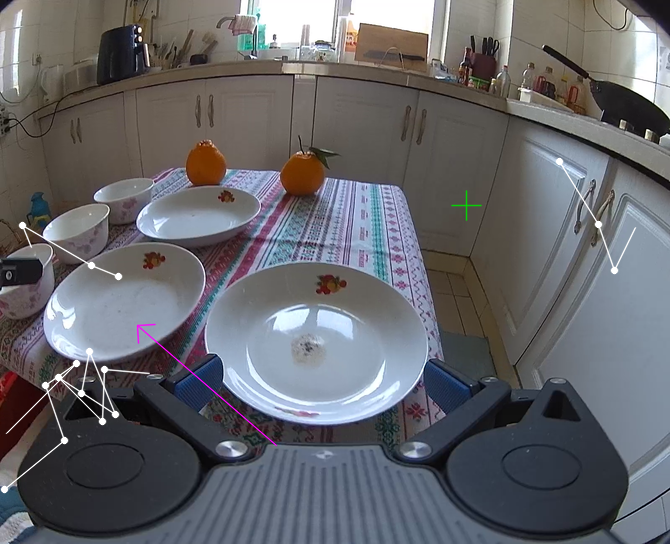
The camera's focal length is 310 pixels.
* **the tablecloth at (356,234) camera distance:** 456 millimeters
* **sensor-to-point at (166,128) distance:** 1131 millimeters
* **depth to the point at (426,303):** 340 millimeters
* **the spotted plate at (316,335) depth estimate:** 280 millimeters
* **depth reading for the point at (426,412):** 227 millimeters
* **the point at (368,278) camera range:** 314 millimeters
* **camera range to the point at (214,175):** 549 millimeters
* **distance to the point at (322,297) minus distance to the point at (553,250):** -363 millimeters
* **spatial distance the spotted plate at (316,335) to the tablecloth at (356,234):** 221 millimeters
